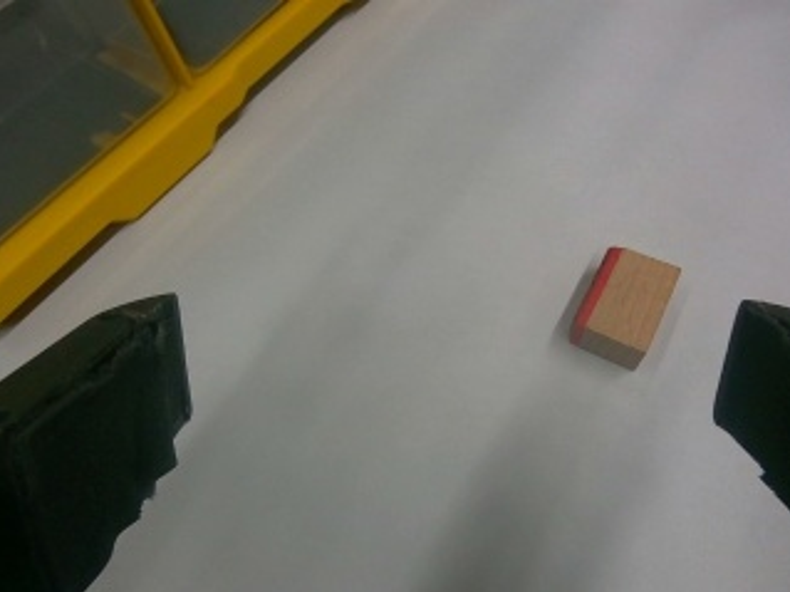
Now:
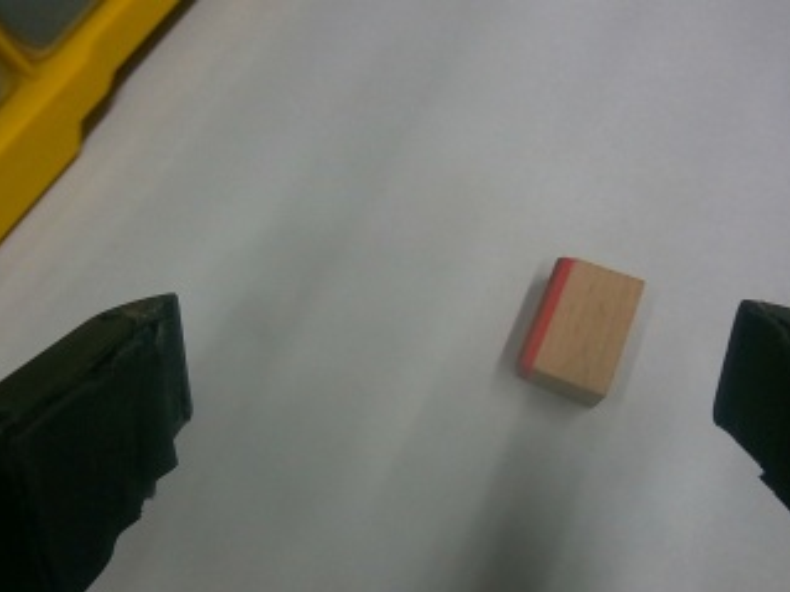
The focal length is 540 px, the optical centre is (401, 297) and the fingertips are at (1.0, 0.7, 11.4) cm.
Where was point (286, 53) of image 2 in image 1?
[388, 82]
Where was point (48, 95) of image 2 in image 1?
[199, 101]
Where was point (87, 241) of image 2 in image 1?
[214, 218]
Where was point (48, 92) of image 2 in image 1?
[199, 99]
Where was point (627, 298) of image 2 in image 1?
[666, 280]
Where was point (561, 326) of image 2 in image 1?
[610, 298]
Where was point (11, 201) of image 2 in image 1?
[156, 182]
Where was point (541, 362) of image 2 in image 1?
[591, 324]
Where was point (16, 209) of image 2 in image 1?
[159, 189]
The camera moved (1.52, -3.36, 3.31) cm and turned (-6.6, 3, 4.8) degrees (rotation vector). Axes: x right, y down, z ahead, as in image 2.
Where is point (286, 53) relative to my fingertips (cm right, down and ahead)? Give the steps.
Same point in image 1: (388, 82)
Lens distortion: small
Corrected for the turn = (388, 82) rotated by (6.6, -3, -4.8) degrees = (336, 8)
Disparity in x = 336 - 286 = 50 px
Pixels from centre = 336 - 401 = -65 px
Depth = (focal length · move right - pixels from centre · move ahead) / disparity = (540 · 1.52 - (-65) · 3.31) / 50 = (820.8 - (-215.15)) / 50 = 1035.95 / 50 = 20.7 cm
Right of the camera = (x - centre x) · depth / focal length = (286 - 401) · 20.7 / 540 = -4.4 cm
Down from the camera = (y - centre y) · depth / focal length = (53 - 297) · 20.7 / 540 = -9.4 cm
From the fingertips = (right, down, depth) - fingertips = (-4.4, -9.4, 20.7) - (1.0, 0.7, 11.4) = (-5.4, -10.1, 9.3) cm
Between the fingers? no
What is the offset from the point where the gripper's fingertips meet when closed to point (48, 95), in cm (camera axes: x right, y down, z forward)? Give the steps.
Same point in image 1: (199, 101)
Lens distortion: small
Corrected for the turn = (199, 101) rotated by (6.6, -3, -4.8) degrees = (135, 42)
Disparity in x = 135 - 48 = 87 px
Pixels from centre = 135 - 401 = -266 px
Depth = (focal length · move right - pixels from centre · move ahead) / disparity = (540 · 1.52 - (-266) · 3.31) / 87 = (820.8 - (-880.46)) / 87 = 1701.26 / 87 = 19.6 cm
Right of the camera ≈ -13.0 cm
Down from the camera ≈ -7.4 cm
From the fingertips = (right, down, depth) - fingertips = (-13.0, -7.4, 19.6) - (1.0, 0.7, 11.4) = (-14.0, -8.1, 8.2) cm
Between the fingers? no
